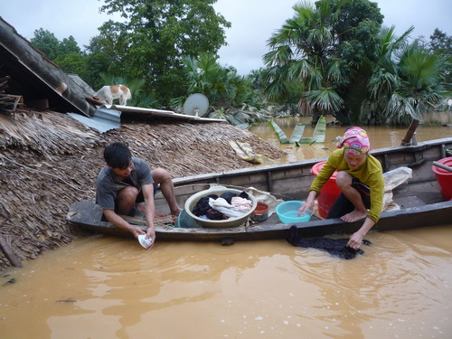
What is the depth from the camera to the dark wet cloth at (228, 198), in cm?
310.2
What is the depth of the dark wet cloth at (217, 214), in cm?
284.2
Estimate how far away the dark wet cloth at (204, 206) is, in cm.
291.2
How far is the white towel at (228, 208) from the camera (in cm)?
285.9
